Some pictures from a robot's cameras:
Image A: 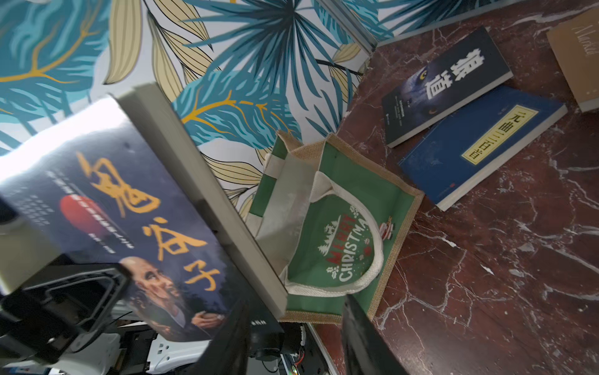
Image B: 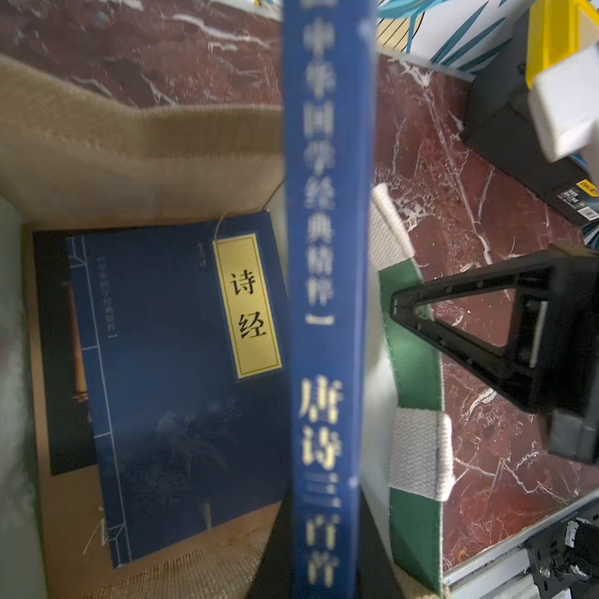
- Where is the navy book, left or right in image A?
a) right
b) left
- a
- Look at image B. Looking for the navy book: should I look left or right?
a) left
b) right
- a
